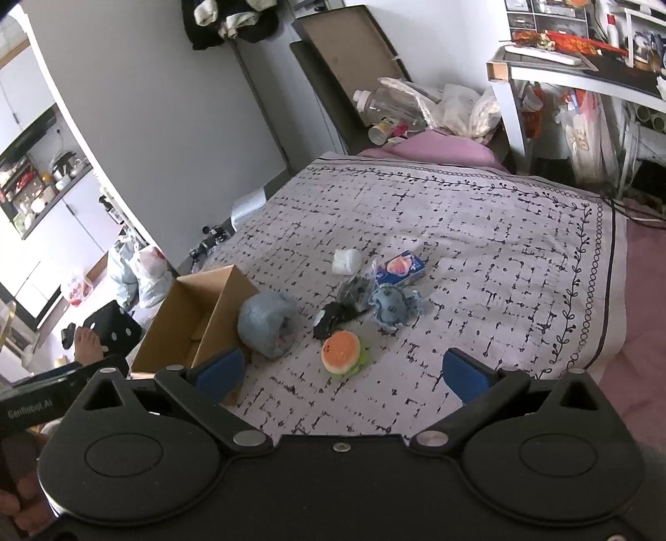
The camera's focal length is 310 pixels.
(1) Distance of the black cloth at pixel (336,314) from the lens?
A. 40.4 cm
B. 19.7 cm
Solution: A. 40.4 cm
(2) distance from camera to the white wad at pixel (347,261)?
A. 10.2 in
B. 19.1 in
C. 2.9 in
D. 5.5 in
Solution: B. 19.1 in
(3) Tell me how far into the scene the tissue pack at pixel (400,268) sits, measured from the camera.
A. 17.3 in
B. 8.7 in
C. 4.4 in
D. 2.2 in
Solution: A. 17.3 in
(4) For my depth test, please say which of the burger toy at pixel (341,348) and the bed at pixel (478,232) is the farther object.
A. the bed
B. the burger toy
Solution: A. the bed
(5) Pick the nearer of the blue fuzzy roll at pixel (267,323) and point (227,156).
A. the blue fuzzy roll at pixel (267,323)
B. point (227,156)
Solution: A. the blue fuzzy roll at pixel (267,323)
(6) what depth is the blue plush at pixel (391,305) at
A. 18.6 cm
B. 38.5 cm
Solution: B. 38.5 cm
